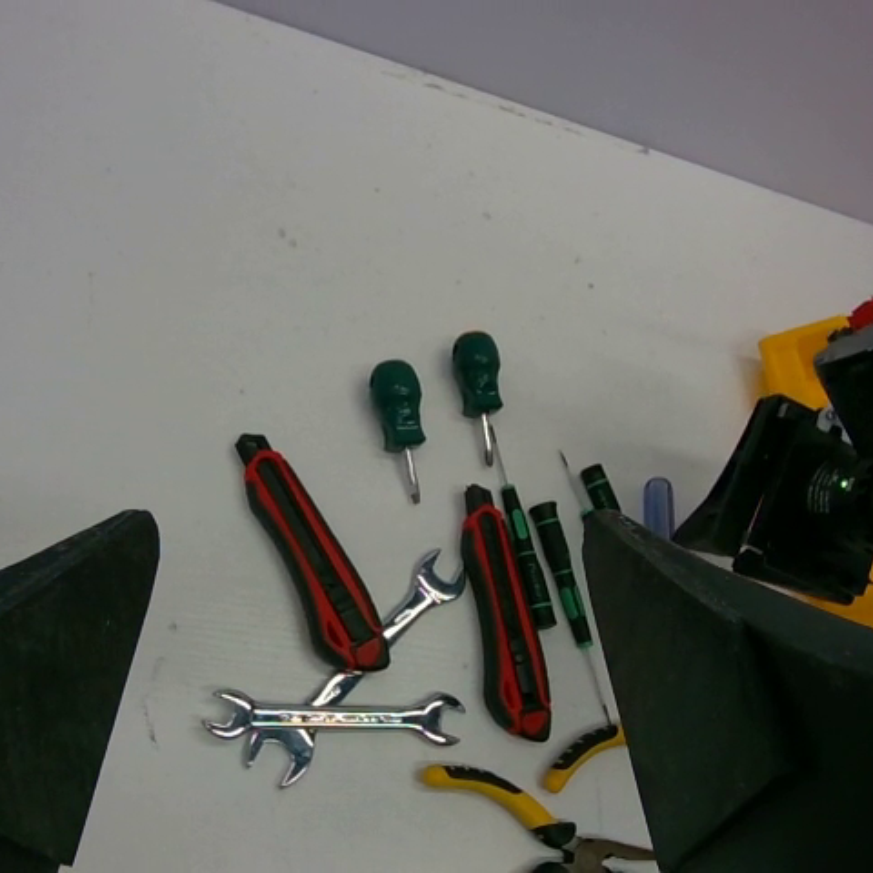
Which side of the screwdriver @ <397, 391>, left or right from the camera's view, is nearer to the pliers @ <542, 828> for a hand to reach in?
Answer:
right
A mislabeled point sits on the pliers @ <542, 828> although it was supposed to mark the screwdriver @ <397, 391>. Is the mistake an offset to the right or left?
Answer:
right
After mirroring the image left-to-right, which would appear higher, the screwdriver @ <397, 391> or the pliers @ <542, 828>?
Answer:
the screwdriver
